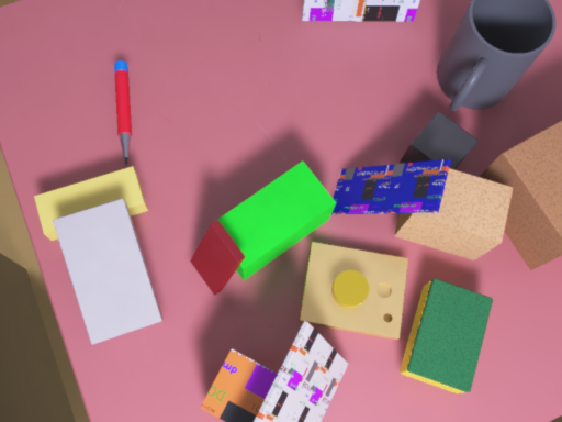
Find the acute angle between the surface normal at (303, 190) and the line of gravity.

0°

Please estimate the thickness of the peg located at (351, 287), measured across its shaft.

3.4cm

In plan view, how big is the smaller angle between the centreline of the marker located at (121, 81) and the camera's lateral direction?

83°

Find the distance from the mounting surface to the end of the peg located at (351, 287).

1.6cm

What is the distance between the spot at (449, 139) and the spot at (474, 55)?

8.2cm

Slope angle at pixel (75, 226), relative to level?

13°

